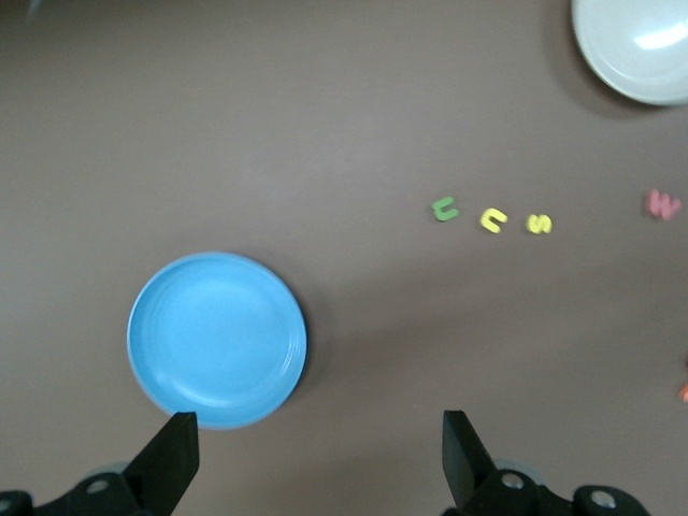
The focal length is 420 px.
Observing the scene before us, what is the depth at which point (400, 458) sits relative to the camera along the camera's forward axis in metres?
0.50

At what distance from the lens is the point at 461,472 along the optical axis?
4.84 inches

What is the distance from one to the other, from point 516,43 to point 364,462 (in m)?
0.51

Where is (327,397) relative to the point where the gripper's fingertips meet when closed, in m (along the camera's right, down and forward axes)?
(-0.013, 0.096, 0.326)

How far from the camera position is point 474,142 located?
0.46 meters

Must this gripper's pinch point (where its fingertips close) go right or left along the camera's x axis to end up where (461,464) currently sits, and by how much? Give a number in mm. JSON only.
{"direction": "right", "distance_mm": 44}

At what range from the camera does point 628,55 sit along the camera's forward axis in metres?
0.44

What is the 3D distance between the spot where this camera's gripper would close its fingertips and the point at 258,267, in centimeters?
30.5

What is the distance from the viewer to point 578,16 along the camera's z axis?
433mm

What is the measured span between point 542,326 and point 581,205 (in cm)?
14.4

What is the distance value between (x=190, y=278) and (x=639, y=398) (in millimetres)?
544

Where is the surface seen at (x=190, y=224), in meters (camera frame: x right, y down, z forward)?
(-0.176, -0.043, 0.469)

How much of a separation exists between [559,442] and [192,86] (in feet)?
1.94

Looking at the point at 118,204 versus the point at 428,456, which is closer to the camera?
the point at 118,204

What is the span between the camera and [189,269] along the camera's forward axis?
0.46m

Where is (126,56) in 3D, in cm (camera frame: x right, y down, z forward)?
(-24.0, -22.4, 44.9)

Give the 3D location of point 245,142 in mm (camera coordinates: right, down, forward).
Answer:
(-112, -133, 460)

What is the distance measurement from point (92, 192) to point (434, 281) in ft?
1.31

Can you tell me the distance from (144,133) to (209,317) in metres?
0.22

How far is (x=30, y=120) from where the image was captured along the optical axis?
0.46m

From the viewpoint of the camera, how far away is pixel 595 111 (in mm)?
459

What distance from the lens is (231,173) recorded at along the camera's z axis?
1.519 ft

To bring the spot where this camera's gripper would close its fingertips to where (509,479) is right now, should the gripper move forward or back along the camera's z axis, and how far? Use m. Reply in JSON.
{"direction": "back", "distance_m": 0.061}

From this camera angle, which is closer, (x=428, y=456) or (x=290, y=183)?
(x=290, y=183)
